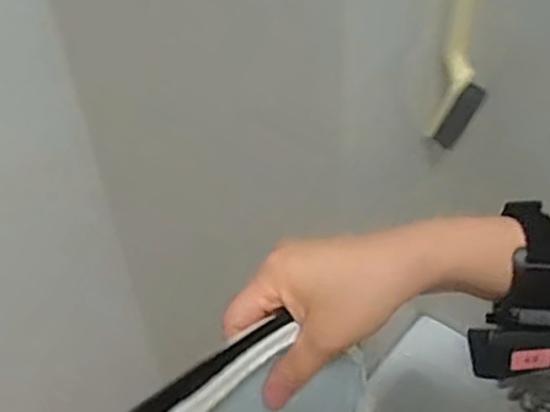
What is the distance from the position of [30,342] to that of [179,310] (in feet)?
0.724

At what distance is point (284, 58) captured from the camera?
85.7 cm

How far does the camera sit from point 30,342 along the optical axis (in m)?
1.151

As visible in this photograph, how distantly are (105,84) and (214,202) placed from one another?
0.218 metres

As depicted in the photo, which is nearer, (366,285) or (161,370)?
(366,285)

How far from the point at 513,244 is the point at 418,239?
0.052 m

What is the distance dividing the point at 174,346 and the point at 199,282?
120 millimetres

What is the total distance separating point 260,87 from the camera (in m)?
0.912

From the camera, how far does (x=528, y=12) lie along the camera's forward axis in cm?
68.4

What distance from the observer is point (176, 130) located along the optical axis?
1015 mm

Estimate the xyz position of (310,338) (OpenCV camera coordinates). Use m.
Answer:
(0.020, 0.075, 0.425)

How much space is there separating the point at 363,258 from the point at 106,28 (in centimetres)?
58.6

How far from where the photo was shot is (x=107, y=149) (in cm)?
100.7

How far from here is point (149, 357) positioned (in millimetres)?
1188

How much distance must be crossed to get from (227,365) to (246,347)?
0.65 inches

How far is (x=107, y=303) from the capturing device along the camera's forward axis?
1.157 metres

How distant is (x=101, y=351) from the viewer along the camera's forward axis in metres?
1.176

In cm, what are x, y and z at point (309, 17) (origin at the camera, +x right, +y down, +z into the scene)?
(3.7, -20.1, 79.4)

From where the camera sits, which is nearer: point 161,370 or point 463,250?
point 463,250

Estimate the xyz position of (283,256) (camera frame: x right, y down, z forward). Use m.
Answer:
(0.005, 0.028, 0.426)
